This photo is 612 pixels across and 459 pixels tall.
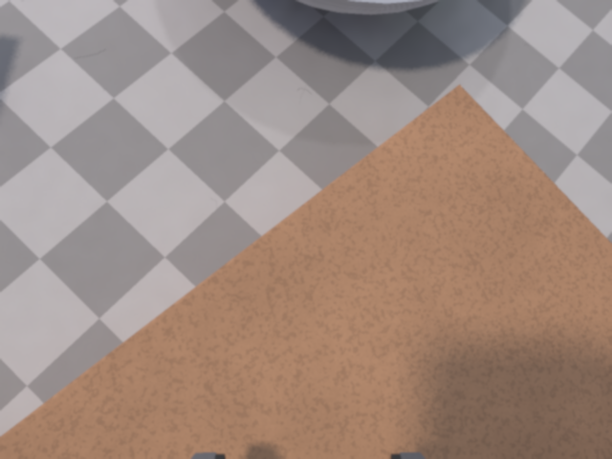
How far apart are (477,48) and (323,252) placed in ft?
0.446

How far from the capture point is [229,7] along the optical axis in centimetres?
22.0

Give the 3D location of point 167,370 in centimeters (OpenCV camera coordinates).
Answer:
(-3.6, 3.7, 13.7)

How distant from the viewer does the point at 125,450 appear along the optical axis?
13.1 cm

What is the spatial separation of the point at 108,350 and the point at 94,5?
0.449 feet

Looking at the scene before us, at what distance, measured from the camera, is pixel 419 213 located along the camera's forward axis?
0.159m

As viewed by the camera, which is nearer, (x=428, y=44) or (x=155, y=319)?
(x=155, y=319)

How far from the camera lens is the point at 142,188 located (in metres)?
0.192

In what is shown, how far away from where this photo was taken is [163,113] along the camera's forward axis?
0.663ft

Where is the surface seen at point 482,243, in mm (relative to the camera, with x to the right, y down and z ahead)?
(53, 4, 159)

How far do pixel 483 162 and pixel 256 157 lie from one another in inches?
3.27

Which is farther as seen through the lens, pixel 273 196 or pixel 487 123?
pixel 273 196

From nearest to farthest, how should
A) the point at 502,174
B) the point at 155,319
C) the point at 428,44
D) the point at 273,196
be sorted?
the point at 155,319 < the point at 502,174 < the point at 273,196 < the point at 428,44

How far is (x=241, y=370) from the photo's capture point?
0.140 meters

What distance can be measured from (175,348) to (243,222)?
0.215ft

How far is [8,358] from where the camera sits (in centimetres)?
17.0

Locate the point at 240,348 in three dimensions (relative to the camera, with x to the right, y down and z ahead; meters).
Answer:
(-0.018, 0.032, 0.141)

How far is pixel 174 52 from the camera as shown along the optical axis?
0.210 metres

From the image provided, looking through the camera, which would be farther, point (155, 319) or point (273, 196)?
point (273, 196)

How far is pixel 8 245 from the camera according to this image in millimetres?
180

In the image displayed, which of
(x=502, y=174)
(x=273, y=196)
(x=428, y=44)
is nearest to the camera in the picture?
(x=502, y=174)

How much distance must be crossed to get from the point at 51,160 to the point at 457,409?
160 mm

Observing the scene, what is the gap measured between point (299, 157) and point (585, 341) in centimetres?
11.6
